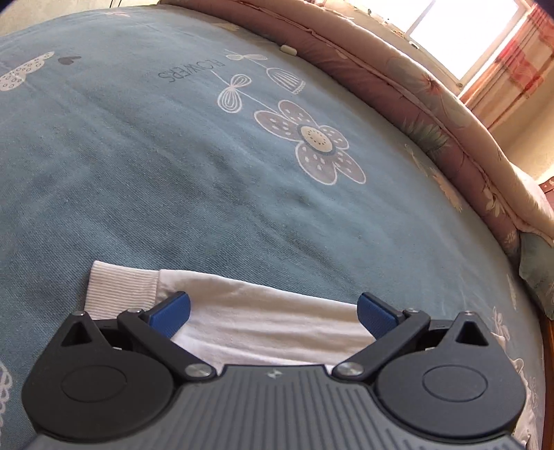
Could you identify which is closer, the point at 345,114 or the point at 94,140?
the point at 94,140

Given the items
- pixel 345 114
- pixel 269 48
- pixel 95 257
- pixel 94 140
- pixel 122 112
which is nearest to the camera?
pixel 95 257

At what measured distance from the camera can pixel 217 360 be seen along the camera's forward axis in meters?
0.13

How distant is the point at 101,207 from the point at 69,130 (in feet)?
0.33

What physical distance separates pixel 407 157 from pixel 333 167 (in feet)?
1.08

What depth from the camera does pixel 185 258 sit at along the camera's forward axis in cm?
16.4

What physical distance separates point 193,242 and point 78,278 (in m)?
0.08

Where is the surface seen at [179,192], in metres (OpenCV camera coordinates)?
(-0.073, -0.032, 0.189)

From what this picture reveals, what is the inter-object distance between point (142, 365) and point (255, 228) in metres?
0.15

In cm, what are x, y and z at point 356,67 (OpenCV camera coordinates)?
(24.0, -48.6, 61.2)

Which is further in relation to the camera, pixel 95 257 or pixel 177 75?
pixel 177 75

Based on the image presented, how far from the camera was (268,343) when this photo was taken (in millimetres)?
153

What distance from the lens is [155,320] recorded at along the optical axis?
98 mm

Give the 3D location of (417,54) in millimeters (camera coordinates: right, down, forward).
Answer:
(1214, -1522, 1541)

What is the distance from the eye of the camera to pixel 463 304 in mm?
317

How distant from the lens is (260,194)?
0.751 feet

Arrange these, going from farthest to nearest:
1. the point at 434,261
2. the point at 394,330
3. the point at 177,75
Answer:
the point at 434,261, the point at 177,75, the point at 394,330

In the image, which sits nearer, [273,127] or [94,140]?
[94,140]

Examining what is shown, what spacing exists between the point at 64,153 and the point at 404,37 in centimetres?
248.1

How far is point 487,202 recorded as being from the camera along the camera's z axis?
2.168 feet

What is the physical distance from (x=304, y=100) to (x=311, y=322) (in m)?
0.38

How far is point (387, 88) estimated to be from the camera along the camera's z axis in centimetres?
61.8

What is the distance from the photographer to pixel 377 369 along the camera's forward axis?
0.06m
